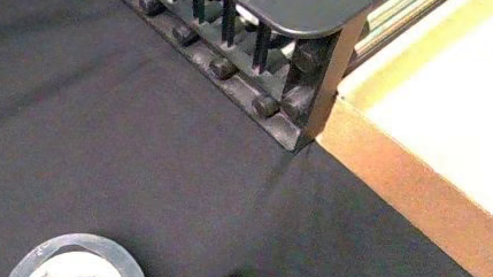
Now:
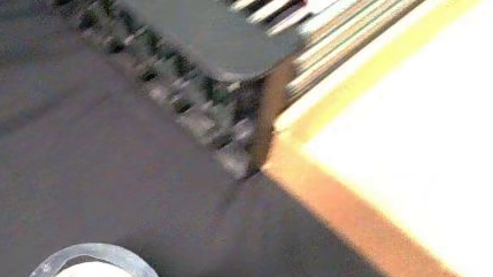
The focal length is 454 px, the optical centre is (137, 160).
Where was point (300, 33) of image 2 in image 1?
out of view
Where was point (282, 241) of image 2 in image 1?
[335, 220]
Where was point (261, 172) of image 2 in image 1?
[313, 145]
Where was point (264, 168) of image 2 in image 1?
[320, 138]
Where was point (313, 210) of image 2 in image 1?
[370, 188]
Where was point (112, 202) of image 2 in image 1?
[149, 174]
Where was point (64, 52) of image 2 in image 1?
[99, 14]
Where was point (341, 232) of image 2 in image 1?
[403, 212]
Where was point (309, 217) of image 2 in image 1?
[366, 195]
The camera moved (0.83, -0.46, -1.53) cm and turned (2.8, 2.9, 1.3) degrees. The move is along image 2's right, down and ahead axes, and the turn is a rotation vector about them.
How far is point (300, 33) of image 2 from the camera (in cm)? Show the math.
Match in image 1: out of view, so can't triangulate
Depth by eye ≈ 17.2 cm
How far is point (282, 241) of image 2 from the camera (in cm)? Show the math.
Match in image 1: (335, 220)
Lens distortion: small
Corrected for the turn = (335, 220) rotated by (-2.8, -2.9, -1.3) degrees = (311, 237)
Parallax in x = 311 − 282 = 29 px
Pixels from centre = 311 − 137 = 174 px
Depth = (focal length × move right − pixels from centre × move ahead) ÷ parallax = (454 × 0.83 − 174 × (-1.53)) ÷ 29 = (376.82 − (-266.22)) ÷ 29 = 643.04 ÷ 29 = 22.2 cm
